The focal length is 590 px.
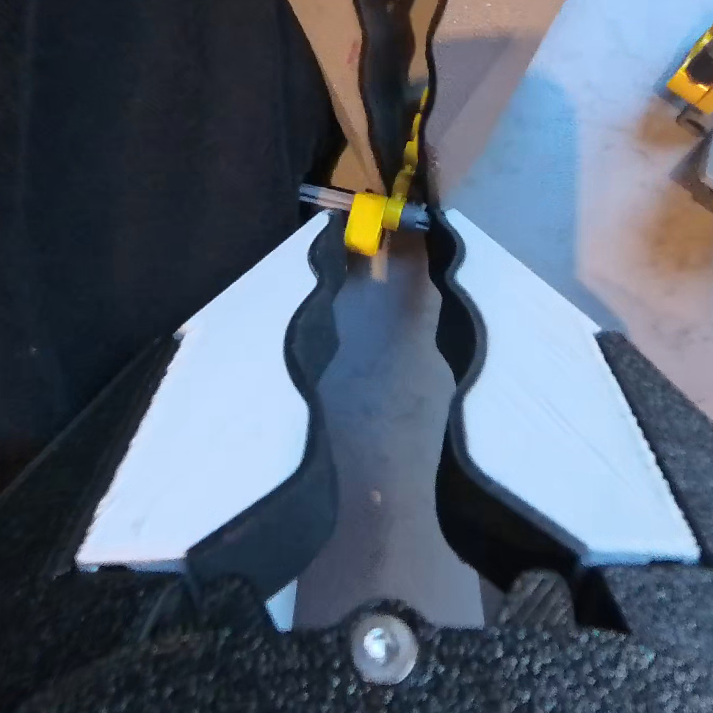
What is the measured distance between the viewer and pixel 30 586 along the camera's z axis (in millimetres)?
66

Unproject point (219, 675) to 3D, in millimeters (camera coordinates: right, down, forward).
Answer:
(-11, 26, 55)

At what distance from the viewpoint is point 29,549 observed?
0.069m

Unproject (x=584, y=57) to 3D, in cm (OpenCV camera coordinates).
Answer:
(6.0, -7.9, 14.1)

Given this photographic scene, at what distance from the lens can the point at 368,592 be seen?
0.525ft

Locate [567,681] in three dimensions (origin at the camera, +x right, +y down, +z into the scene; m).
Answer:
(0.018, 0.026, 0.053)

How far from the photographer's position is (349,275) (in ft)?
0.507

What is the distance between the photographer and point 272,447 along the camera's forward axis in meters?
0.078

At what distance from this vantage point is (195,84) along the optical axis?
0.098m

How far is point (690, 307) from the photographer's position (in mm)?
143

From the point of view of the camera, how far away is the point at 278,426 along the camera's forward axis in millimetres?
81

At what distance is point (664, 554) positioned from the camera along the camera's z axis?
0.214 ft
